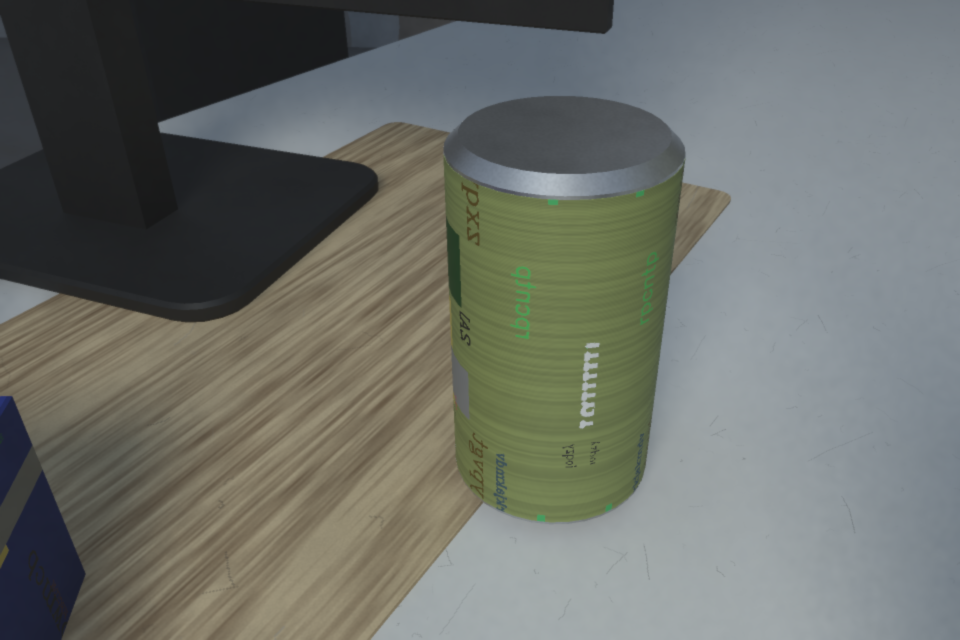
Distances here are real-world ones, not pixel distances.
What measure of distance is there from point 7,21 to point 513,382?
1.037ft

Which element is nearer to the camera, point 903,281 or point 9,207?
point 903,281

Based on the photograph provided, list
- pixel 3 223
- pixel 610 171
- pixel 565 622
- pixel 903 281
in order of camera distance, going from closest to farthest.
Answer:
pixel 610 171
pixel 565 622
pixel 903 281
pixel 3 223

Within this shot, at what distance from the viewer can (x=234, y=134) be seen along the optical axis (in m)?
0.57

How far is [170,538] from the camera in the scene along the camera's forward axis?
269mm

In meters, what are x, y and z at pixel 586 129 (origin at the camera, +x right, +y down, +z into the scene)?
(0.029, -0.052, 0.229)

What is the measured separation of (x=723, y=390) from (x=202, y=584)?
20.3 centimetres

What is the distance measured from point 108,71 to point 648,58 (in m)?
0.46

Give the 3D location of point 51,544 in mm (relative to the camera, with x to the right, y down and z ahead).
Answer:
(-120, 63, 235)

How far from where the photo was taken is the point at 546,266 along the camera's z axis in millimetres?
214

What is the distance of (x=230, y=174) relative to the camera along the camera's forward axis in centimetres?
48.4

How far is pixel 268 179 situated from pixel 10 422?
0.927ft

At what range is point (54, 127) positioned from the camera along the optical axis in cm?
41.4

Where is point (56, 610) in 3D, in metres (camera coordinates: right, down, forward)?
(-0.119, 0.082, 0.235)

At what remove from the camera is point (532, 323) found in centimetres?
22.5

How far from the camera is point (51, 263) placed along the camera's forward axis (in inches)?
15.73

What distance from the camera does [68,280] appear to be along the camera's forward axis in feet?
1.27

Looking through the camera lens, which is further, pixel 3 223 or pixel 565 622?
pixel 3 223

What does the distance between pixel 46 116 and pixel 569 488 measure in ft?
1.06

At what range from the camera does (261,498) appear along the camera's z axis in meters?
0.28

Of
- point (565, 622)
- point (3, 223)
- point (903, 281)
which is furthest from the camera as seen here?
point (3, 223)

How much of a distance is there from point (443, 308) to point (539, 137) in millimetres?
165
